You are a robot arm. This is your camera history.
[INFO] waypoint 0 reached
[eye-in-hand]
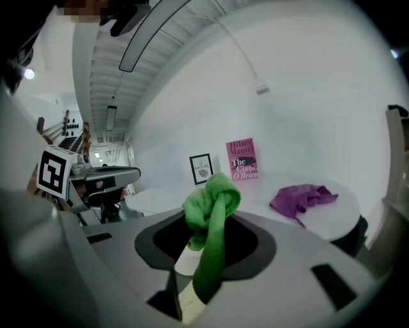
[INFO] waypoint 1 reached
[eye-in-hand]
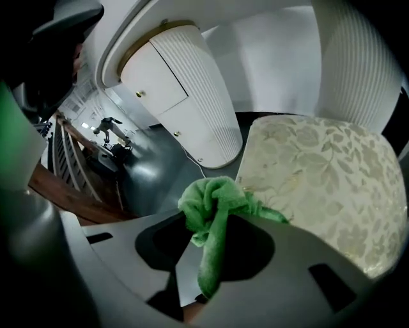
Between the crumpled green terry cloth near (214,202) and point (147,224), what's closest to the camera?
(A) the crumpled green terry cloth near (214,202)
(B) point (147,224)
(B)

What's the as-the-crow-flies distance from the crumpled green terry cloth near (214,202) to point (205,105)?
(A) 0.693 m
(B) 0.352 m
(B)

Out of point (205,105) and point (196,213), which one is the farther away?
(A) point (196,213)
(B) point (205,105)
(B)

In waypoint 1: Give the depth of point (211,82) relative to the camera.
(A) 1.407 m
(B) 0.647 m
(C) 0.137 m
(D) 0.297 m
(D)

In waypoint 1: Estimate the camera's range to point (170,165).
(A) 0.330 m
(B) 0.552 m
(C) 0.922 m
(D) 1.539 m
(C)

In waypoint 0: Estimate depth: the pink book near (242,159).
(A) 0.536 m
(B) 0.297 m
(A)

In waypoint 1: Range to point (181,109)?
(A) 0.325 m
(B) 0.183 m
(A)

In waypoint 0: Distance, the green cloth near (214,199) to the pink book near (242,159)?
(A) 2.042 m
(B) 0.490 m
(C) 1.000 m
(B)

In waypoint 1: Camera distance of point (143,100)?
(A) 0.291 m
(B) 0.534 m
(A)

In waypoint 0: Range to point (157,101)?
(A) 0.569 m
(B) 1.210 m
(B)

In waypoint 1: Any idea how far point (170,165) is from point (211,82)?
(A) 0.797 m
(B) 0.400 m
(A)

